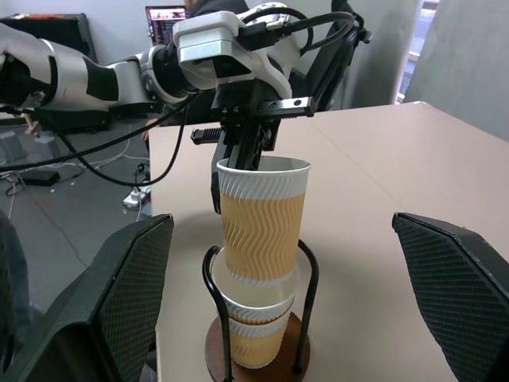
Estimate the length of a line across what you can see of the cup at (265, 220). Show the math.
Physical size ~ 5.3 cm
Edges: (222, 220), (301, 220)
Apparent size = 301 - 222 = 79 px
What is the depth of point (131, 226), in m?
0.085
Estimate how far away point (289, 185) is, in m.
0.192
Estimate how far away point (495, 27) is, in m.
0.856
